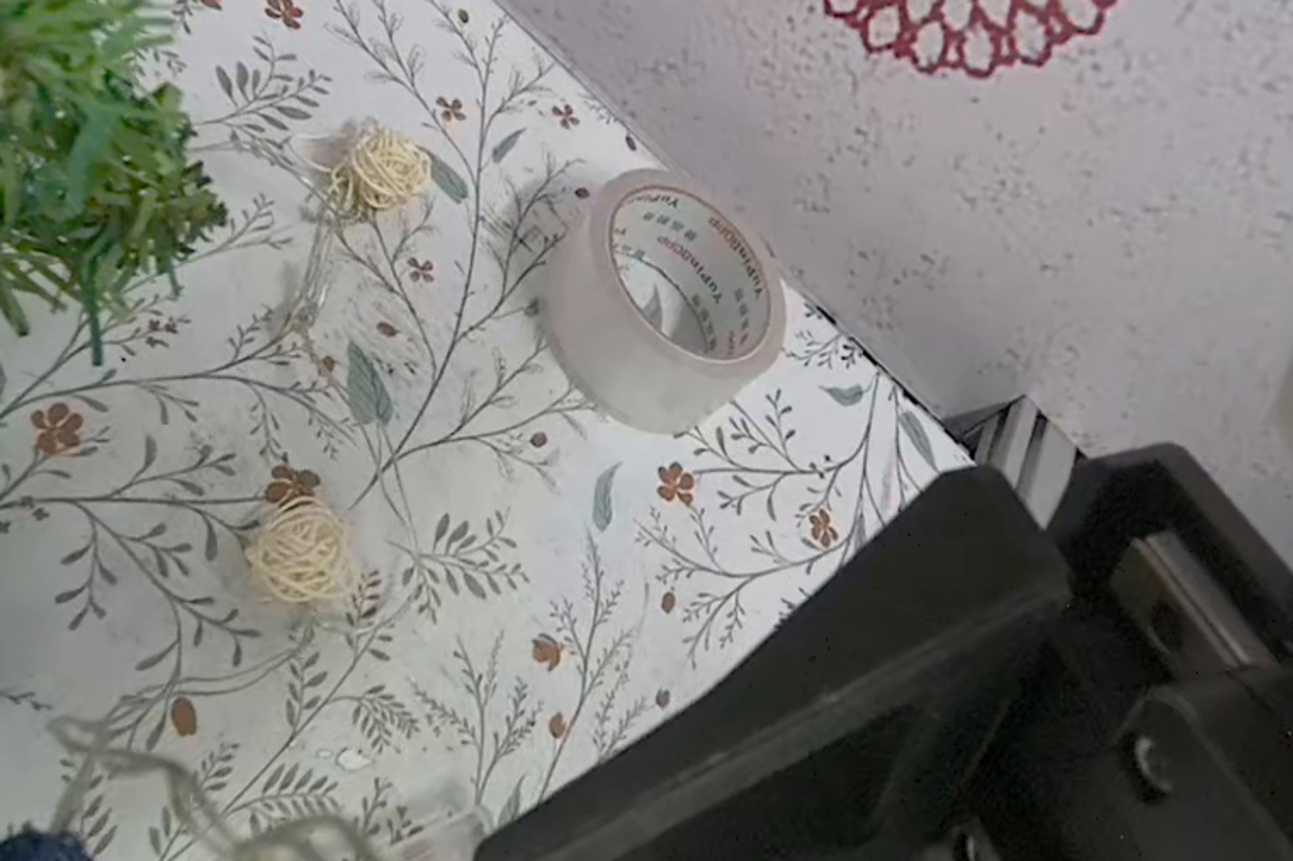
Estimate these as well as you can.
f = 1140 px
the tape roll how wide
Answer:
0.090 metres
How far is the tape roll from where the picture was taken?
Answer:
0.449 metres
